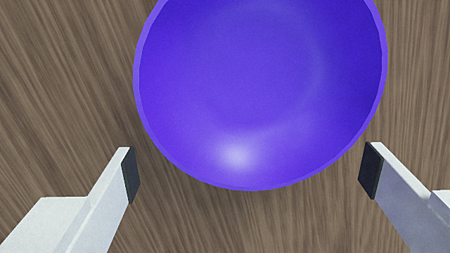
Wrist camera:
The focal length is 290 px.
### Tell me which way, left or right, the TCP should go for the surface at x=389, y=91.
The surface at x=389, y=91 is positioned to the gripper's right.

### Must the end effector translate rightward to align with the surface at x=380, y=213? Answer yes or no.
Yes

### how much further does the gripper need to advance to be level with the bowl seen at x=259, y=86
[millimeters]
The along-axis distance from the fingertips to the bowl seen at x=259, y=86 works out to 57 mm.

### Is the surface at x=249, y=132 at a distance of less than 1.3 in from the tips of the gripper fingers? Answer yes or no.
No

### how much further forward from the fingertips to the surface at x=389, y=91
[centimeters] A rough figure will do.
The surface at x=389, y=91 lies ahead of the gripper tips, along the gripper axis, by 7 cm.

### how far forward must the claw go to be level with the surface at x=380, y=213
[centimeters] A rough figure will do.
In the pointing direction, the distance still to close between the jaws and the surface at x=380, y=213 is 7 cm.

